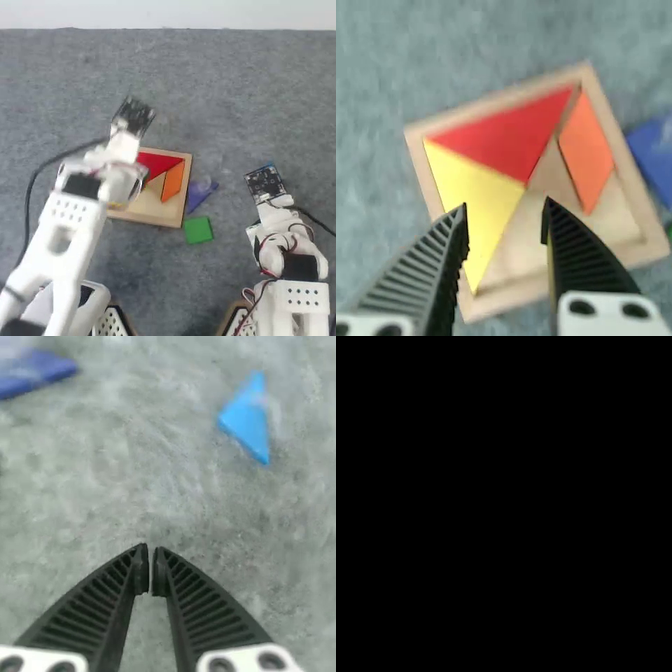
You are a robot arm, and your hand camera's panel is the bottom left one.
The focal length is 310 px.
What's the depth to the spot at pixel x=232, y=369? Roughly 167 mm from the viewpoint.
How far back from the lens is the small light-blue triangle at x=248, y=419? It's roughly 163 mm from the lens.
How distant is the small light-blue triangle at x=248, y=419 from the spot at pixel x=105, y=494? Best guess: 83 mm.
